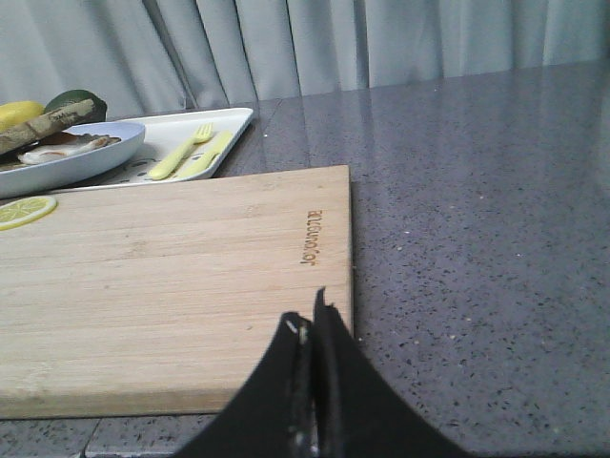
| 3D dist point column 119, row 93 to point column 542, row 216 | 684 millimetres |
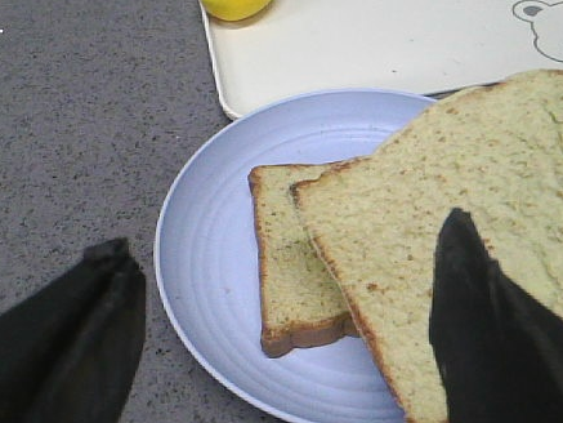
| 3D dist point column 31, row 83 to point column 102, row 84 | 56 millimetres |
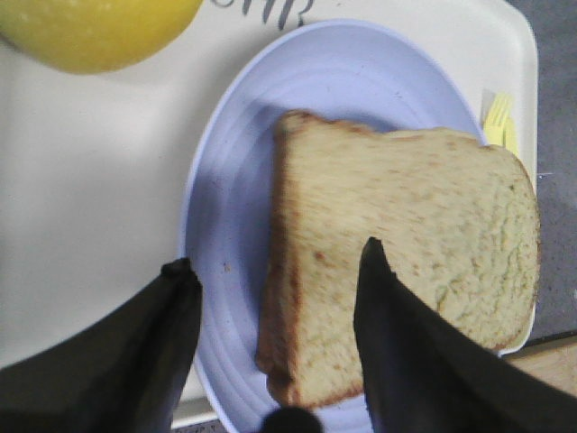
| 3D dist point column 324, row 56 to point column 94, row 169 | 131 millimetres |
